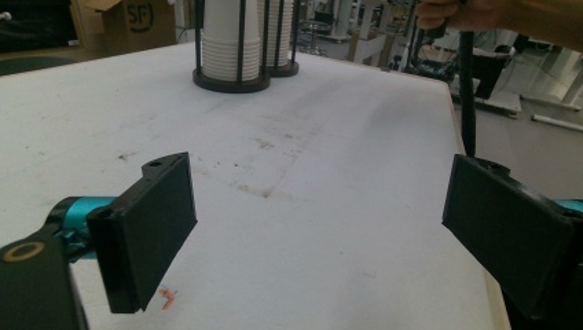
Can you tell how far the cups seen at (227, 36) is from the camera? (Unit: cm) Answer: 35.8 centimeters.
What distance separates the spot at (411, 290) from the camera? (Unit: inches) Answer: 6.1 inches.
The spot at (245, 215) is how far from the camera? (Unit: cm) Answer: 19.1 centimeters.
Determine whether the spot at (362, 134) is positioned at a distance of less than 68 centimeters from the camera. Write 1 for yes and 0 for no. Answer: 1
